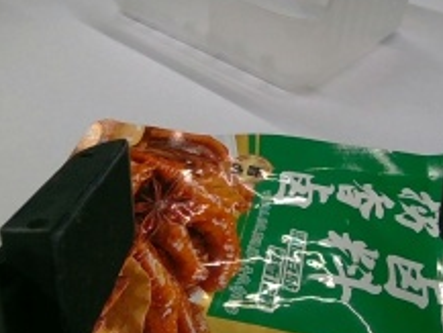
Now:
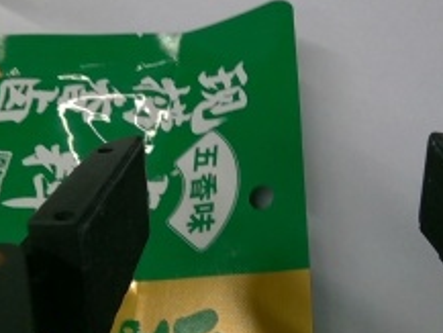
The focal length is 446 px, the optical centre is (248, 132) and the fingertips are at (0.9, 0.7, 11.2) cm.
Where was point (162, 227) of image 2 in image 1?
out of view
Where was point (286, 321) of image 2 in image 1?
out of view
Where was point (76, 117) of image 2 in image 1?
[355, 212]
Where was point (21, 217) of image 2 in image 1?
[328, 291]
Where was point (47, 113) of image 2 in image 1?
[329, 204]
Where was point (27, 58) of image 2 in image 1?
[294, 156]
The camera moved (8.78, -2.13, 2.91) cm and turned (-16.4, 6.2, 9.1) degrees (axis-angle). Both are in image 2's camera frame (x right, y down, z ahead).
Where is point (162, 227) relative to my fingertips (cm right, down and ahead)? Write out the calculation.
In image 1: out of view, so can't triangulate
Depth ≈ 14.0 cm
Right of the camera = (x - centre x) · depth / focal length = (162 - 248) · 14.0 / 446 = -2.7 cm
Down from the camera = (y - centre y) · depth / focal length = (227 - 132) · 14.0 / 446 = 3.0 cm
Offset = (right, down, depth) - fingertips = (-2.7, 3.0, 14.0) - (0.9, 0.7, 11.2) = (-3.6, 2.3, 2.8) cm
Between the fingers? no
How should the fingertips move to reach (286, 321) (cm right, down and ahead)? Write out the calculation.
In image 1: out of view, so can't triangulate
Depth ≈ 11.9 cm
Right of the camera = (x - centre x) · depth / focal length = (286 - 248) · 11.9 / 446 = 1.0 cm
Down from the camera = (y - centre y) · depth / focal length = (321 - 132) · 11.9 / 446 = 5.0 cm
Offset = (right, down, depth) - fingertips = (1.0, 5.0, 11.9) - (0.9, 0.7, 11.2) = (0.1, 4.3, 0.7) cm
Between the fingers? no
